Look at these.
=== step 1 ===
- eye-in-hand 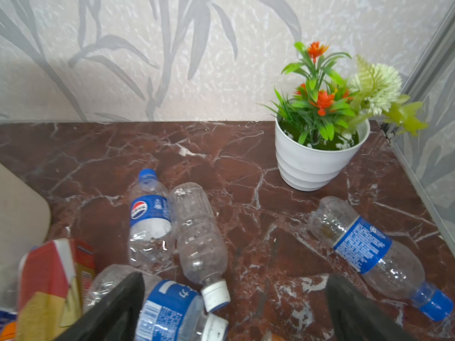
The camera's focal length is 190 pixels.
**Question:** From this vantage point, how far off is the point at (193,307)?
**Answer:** 8.1 inches or so.

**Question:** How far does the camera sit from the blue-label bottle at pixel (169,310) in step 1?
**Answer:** I'd say 7.9 inches.

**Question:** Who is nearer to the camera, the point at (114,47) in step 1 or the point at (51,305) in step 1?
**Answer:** The point at (51,305) in step 1 is closer to the camera.

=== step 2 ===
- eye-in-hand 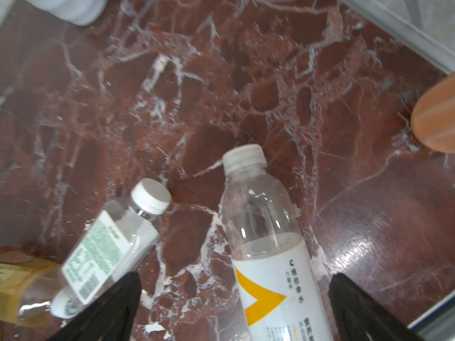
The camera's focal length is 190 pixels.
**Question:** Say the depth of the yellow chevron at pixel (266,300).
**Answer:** Its depth is about 5.5 inches.

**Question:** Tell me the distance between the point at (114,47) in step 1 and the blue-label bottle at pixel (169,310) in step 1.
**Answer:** Straight line: 18.7 inches.

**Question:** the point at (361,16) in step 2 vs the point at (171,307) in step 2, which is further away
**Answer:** The point at (171,307) in step 2 is more distant.

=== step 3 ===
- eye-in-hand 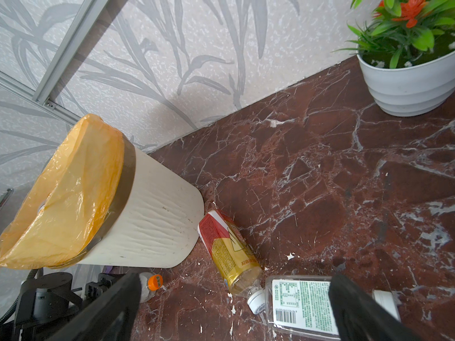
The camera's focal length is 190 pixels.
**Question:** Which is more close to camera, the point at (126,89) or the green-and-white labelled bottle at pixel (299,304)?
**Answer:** The green-and-white labelled bottle at pixel (299,304) is nearer.

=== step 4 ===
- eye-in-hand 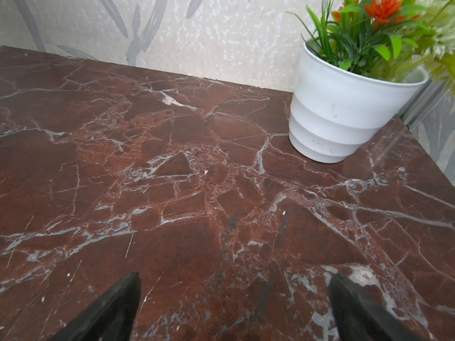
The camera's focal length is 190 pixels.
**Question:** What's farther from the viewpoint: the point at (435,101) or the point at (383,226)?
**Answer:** The farther one is the point at (435,101).

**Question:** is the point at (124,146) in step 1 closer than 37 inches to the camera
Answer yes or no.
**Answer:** yes

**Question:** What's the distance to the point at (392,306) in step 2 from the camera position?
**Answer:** It's about 6.7 inches away.

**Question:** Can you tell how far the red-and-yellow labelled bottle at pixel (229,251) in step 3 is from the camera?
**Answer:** Somewhere near 13.1 inches.

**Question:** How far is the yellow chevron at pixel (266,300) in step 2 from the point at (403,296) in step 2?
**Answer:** About 5.3 inches, straight-line.

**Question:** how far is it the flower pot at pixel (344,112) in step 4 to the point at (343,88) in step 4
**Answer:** My estimate is 1.0 inches.

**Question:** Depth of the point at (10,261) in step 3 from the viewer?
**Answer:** 10.9 inches or so.

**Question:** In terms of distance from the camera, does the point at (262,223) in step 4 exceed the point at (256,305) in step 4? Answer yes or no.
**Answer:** yes

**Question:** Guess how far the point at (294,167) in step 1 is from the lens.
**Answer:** Looks like 11.5 inches.

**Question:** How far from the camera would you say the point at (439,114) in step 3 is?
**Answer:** It's roughly 11.1 inches from the lens.

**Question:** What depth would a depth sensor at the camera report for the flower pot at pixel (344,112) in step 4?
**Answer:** Roughly 7.8 inches from the viewpoint.

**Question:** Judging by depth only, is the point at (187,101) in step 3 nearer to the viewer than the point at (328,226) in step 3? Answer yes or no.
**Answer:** no

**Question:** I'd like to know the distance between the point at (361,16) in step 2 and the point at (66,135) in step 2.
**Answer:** I get 16.2 inches.

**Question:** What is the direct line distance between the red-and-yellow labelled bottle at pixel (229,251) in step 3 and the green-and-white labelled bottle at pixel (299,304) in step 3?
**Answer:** approx 5.0 inches

